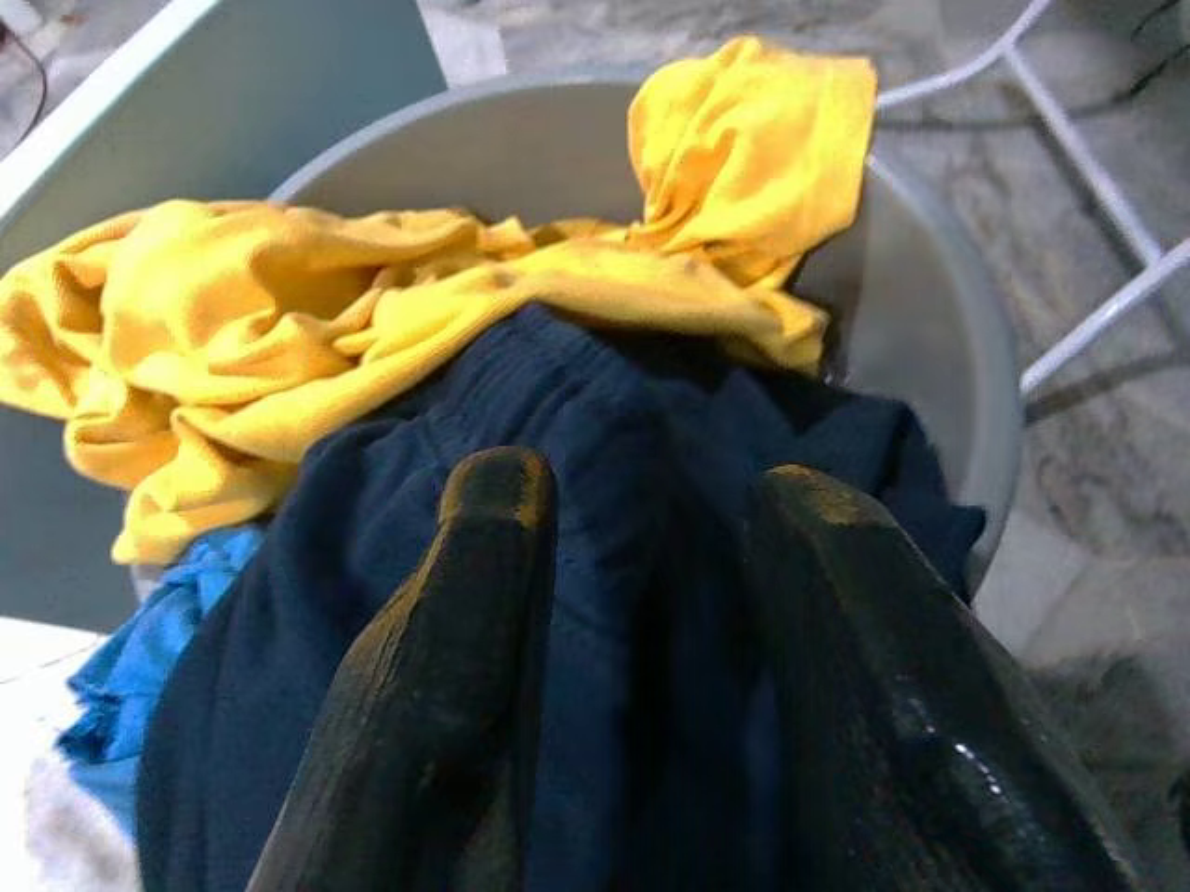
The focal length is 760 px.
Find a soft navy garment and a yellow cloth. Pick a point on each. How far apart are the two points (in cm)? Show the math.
Soft navy garment: pixel (118, 686), depth ≈ 19.6 cm
Yellow cloth: pixel (199, 339), depth ≈ 21.2 cm
Offset across the image ≈ 9.4 cm
Depth offset = 21.2 − 19.6 = 1.6 cm
Distance = √(offset across the image² + depth offset²) = √(9.4² + 1.6²) = 9.5 cm
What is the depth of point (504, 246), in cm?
32.0
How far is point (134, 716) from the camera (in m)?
0.19
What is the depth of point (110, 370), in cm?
23.0
